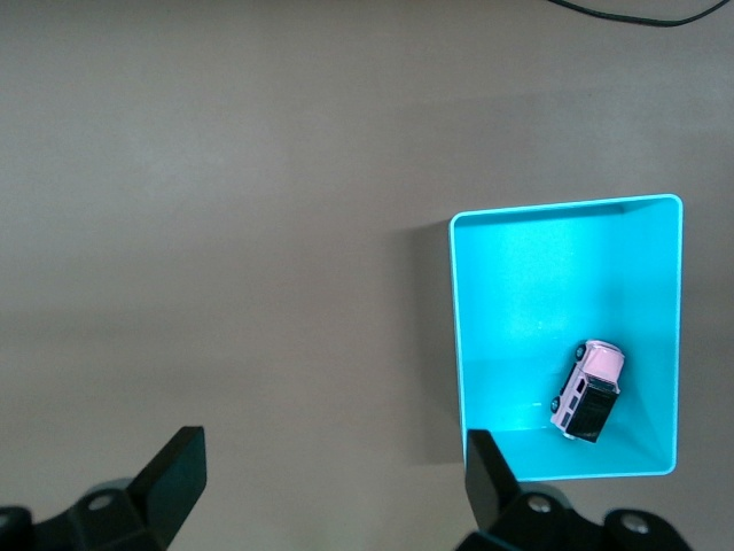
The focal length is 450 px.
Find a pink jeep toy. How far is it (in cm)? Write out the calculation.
Location: (590, 393)
Opposite edges: (567, 435), (610, 344)
Span in pixels = sqrt((610 - 567)**2 + (435 - 344)**2) = 101 px
Real span ~ 12.6 cm
Distance from the camera = focal length * real span / span in pixels = 450 * 12.6 / 101 = 56.1 cm
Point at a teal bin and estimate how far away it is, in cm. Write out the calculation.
Location: (552, 278)
Opposite edges: (565, 203), (578, 478)
Span in pixels = sqrt((578 - 565)**2 + (478 - 203)**2) = 275 px
Real span ~ 33.2 cm
Distance from the camera = focal length * real span / span in pixels = 450 * 33.2 / 275 = 54.3 cm
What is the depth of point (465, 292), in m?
0.585
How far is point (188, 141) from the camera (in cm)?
56.9
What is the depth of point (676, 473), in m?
0.612
